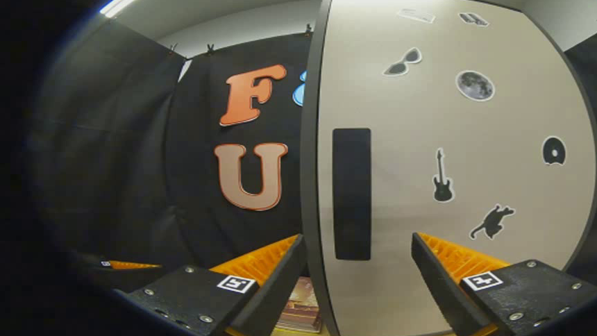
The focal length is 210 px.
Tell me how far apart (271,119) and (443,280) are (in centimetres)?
83.1

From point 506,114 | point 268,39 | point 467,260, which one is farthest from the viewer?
point 268,39

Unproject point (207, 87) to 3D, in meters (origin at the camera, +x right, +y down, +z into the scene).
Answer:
(-0.490, -0.438, 0.894)

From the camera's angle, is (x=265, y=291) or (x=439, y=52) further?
(x=439, y=52)

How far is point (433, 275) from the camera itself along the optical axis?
8.2 cm

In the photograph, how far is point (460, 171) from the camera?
173 millimetres

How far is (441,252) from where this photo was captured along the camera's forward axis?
95mm

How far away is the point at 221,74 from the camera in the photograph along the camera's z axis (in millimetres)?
873

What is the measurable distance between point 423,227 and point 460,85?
19.5 cm

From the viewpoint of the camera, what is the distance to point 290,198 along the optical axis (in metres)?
0.85

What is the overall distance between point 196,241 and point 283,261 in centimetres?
109.5

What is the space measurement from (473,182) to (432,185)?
0.169 feet

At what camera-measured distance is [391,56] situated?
20.1cm

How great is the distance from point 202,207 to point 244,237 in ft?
0.88

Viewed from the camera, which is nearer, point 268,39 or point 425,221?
point 425,221

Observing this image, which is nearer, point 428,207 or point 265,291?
point 265,291

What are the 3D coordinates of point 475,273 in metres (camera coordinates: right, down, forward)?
(0.080, 0.062, 0.060)

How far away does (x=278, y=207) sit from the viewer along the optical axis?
857mm

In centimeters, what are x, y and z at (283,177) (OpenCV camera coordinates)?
(-6.1, 4.2, 84.1)

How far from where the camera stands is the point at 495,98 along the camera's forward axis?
0.15m

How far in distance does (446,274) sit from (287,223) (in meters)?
0.82

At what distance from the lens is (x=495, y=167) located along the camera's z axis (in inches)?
6.13

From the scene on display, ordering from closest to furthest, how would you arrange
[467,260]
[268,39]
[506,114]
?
[467,260]
[506,114]
[268,39]
